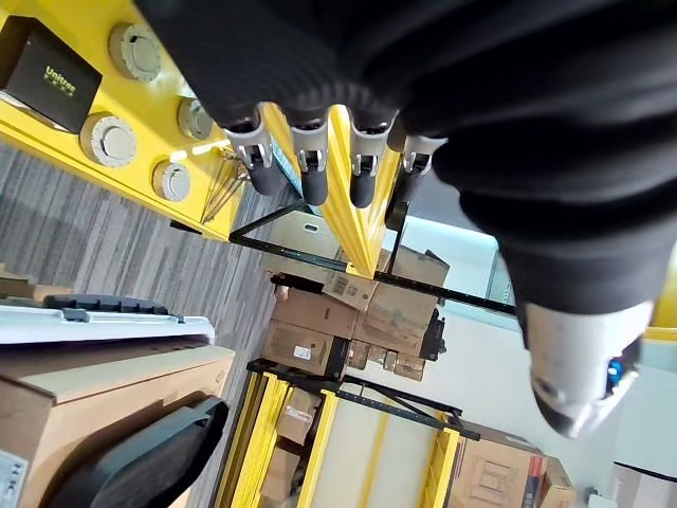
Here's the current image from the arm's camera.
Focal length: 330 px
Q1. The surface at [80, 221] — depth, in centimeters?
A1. About 78 centimeters.

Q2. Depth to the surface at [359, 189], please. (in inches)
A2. About 6 inches.

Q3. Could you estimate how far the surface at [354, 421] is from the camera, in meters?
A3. About 2.14 meters.

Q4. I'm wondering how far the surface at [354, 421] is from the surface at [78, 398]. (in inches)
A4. About 82 inches.

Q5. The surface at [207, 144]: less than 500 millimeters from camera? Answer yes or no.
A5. No.

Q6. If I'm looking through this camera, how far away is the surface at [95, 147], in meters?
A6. About 0.53 meters.

